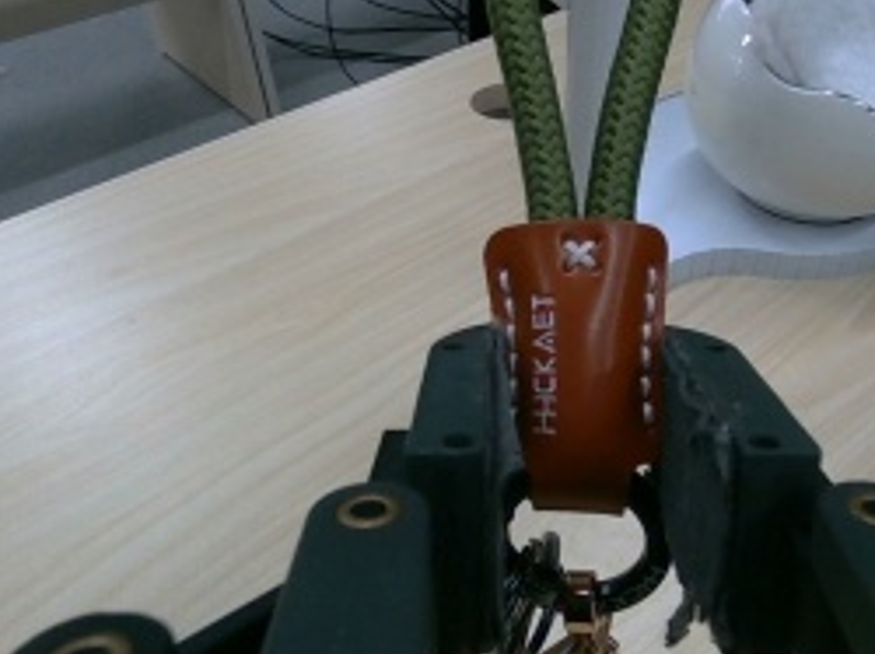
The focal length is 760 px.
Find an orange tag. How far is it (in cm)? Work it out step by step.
Position in the image: (575, 271)
Endpoints: (577, 222), (577, 508)
Apparent span = 508 - 222 = 286 px
Physical span ≈ 3.6 cm
Depth = focal length · physical span / apparent span = 760 · 3.6 / 286 = 9.6 cm
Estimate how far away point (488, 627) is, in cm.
7.8
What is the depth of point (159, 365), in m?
0.322
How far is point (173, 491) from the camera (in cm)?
27.6
